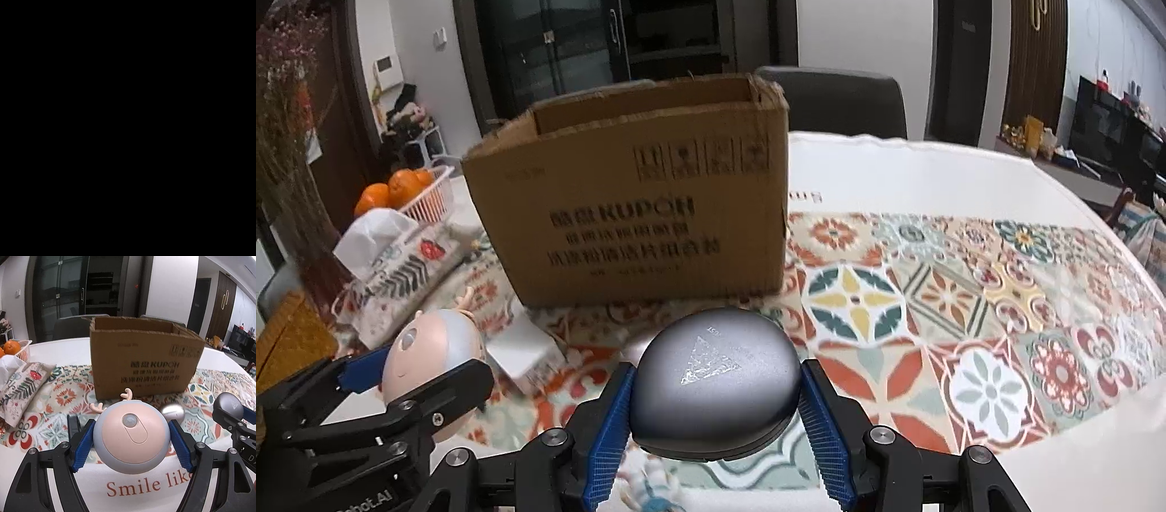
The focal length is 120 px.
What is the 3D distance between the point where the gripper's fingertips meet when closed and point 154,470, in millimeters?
102

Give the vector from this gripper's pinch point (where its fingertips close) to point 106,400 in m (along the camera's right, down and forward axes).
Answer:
(-0.050, -0.006, 0.128)

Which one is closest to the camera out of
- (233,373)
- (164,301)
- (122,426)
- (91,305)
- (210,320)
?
(122,426)

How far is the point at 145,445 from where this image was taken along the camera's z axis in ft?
0.27

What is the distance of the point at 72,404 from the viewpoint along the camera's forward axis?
0.785 ft

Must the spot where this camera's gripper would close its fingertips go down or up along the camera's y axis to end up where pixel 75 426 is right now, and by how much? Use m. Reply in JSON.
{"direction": "down", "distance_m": 0.026}

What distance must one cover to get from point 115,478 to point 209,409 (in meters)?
0.27

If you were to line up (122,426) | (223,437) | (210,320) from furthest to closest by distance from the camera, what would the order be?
(210,320), (223,437), (122,426)

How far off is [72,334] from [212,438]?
0.77 metres

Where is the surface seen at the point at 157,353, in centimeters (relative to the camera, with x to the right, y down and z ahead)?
(5.0, -5.4, 20.1)

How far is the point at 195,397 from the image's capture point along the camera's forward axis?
0.29 m

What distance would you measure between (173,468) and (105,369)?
20.4 cm

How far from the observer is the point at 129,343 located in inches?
7.06

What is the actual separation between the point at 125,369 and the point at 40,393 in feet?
0.76

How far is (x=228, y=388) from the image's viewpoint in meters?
0.34

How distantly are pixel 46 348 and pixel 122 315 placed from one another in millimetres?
1245

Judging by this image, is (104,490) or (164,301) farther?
(164,301)

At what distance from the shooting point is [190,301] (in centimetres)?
111.7

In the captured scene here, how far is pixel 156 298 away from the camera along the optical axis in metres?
1.11

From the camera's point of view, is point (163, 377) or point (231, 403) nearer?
point (231, 403)

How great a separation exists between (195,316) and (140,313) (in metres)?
2.22

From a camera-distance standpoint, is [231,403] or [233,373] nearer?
[231,403]

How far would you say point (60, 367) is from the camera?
351 mm

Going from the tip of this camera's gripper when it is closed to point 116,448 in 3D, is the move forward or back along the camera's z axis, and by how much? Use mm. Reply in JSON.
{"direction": "back", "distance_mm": 47}

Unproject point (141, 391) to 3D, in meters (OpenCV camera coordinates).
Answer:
(0.028, 0.016, 0.258)

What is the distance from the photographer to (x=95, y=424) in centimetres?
9.8

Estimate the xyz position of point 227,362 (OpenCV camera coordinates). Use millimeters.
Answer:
(620, -142, 555)
